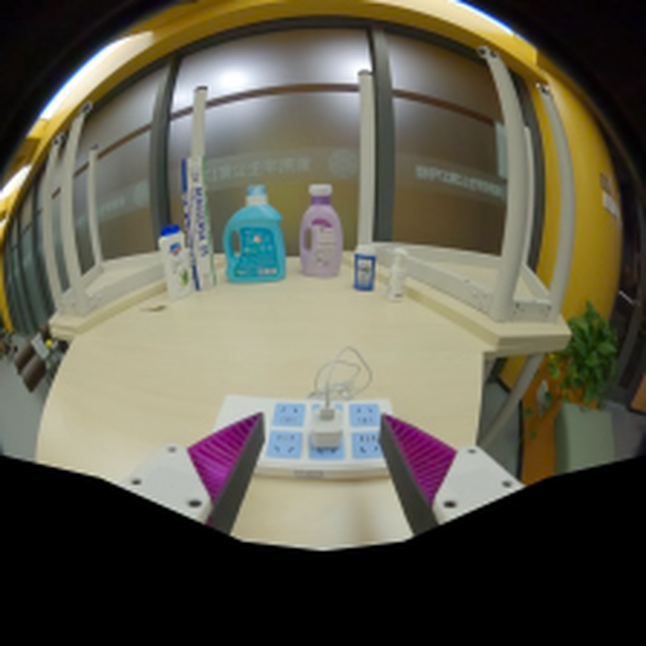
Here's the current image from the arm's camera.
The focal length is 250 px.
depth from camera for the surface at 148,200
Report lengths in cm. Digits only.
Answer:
88.6
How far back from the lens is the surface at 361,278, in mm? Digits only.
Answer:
637
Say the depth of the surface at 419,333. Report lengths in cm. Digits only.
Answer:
47.5
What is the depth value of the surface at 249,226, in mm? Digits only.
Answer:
637
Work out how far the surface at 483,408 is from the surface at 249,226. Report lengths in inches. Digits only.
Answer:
58.0
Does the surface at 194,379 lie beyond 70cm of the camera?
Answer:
nope
